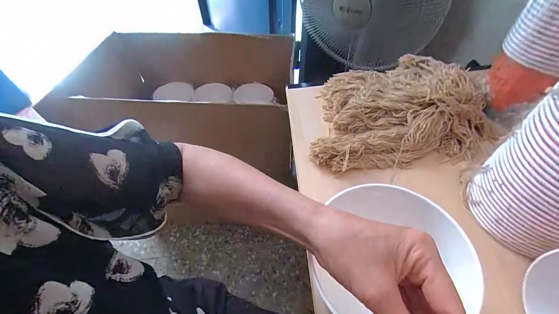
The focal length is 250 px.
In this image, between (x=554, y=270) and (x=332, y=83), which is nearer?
(x=554, y=270)

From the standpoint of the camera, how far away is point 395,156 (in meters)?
0.487

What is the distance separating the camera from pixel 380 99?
53.2 centimetres

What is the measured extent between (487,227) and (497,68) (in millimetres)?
335

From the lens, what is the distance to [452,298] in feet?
0.563

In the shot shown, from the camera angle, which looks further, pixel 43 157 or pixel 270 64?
pixel 270 64

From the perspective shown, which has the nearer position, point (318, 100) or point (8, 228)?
point (8, 228)

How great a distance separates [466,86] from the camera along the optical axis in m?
0.494

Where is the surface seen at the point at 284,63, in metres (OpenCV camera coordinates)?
(0.021, -0.390, 1.052)

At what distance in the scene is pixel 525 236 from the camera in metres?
0.353

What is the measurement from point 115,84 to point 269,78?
2.336 feet

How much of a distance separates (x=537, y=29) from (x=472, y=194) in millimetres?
292

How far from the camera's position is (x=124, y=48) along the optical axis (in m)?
1.096

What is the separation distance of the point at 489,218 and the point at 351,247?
0.335 metres

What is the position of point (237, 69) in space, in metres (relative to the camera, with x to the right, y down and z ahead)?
(-0.176, -0.364, 1.050)

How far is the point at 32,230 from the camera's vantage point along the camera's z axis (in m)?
0.183

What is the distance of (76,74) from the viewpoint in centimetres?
117.3

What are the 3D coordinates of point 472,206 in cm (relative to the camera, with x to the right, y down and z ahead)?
(31.3, 8.1, 41.2)

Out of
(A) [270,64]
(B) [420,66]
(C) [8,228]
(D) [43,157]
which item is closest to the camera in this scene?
(C) [8,228]

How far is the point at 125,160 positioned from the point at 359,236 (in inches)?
9.44

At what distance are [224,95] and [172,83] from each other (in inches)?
9.43

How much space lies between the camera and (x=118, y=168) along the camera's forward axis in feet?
0.838

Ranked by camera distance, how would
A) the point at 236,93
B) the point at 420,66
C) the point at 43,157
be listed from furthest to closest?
the point at 236,93, the point at 420,66, the point at 43,157
